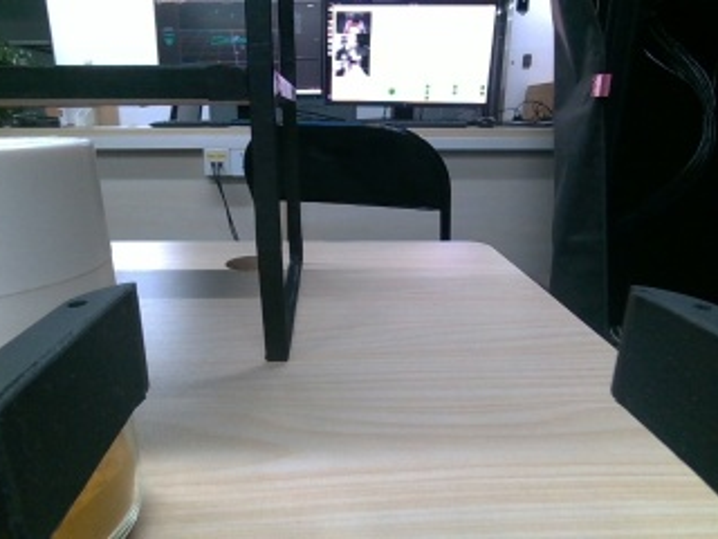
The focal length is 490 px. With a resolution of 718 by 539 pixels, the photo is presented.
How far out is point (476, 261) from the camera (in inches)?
15.56

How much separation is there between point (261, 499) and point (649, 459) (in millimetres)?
126

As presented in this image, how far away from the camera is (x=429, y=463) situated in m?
0.16

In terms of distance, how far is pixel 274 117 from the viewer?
18.3 cm

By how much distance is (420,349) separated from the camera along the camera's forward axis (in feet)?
0.79

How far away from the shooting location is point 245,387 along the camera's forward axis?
0.20m

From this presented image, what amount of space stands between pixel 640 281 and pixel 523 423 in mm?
1269

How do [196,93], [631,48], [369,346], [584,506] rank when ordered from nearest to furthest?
[584,506], [196,93], [369,346], [631,48]

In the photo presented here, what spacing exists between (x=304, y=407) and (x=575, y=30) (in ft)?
4.48

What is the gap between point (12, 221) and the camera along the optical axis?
9.5 centimetres

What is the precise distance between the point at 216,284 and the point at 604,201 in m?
1.18

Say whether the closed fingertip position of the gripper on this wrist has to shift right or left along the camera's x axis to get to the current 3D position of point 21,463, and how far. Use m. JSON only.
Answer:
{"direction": "left", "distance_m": 0.044}

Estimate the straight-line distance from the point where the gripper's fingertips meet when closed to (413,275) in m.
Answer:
0.25

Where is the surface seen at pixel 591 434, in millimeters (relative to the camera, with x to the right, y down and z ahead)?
(82, 59, 177)

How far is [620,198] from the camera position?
4.166 feet

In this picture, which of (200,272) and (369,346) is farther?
(200,272)

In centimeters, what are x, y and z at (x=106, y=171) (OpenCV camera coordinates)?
(-82.7, -32.0, 155.1)

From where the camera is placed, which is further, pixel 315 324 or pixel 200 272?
pixel 200 272

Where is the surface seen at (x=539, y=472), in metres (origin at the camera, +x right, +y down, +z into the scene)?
(0.057, 0.064, 0.158)

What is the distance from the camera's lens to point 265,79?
0.18 meters

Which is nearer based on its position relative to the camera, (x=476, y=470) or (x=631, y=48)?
(x=476, y=470)

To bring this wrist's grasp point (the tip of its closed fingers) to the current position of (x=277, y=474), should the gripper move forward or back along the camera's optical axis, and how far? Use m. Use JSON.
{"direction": "forward", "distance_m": 0.040}

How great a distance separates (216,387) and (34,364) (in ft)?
0.48

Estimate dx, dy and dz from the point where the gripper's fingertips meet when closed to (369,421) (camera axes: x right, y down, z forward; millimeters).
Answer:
(1, 50, 70)

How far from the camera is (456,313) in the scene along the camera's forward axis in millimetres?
287

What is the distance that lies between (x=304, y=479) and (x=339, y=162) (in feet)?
2.72

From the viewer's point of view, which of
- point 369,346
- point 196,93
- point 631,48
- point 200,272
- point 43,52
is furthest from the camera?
point 43,52
